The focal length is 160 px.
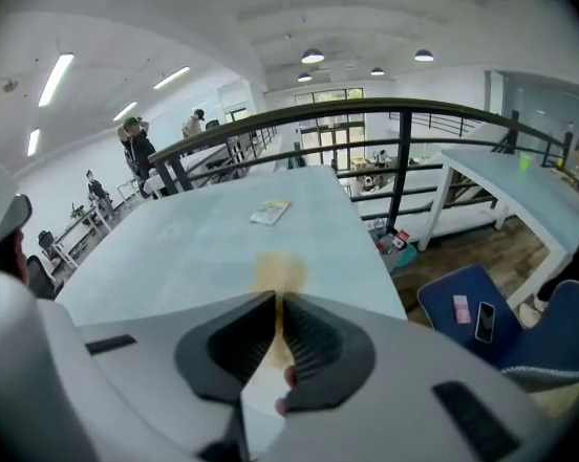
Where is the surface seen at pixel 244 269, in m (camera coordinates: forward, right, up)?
(0.302, -0.087, -0.077)

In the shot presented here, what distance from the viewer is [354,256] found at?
0.281m

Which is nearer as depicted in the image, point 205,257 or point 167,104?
point 205,257

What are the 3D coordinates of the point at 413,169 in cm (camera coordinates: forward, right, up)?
(80.4, 77.7, 36.7)

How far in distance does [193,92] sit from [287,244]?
5968 millimetres

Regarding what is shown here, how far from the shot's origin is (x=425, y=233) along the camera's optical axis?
3.162ft

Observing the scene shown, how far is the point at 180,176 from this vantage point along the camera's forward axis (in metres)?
0.885

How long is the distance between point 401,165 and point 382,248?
51.5 cm

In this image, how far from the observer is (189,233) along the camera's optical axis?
0.436 metres

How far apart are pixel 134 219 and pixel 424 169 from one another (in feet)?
5.663

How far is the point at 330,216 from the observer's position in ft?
1.245

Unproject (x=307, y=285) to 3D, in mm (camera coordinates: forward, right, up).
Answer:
(256, 30, -90)

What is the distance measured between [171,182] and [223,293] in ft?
3.557

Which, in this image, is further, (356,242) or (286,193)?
(286,193)

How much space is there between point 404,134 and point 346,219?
0.786m

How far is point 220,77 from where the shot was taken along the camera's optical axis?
312.7 cm

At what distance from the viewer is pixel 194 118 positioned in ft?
7.794

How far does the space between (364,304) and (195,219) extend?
533 mm

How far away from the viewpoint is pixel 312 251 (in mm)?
308

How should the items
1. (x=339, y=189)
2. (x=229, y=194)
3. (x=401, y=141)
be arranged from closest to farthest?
(x=339, y=189), (x=229, y=194), (x=401, y=141)

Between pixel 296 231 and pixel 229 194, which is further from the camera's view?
pixel 229 194

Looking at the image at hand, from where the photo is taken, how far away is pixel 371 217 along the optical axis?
41.66 inches

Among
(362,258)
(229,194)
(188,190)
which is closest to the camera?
(362,258)
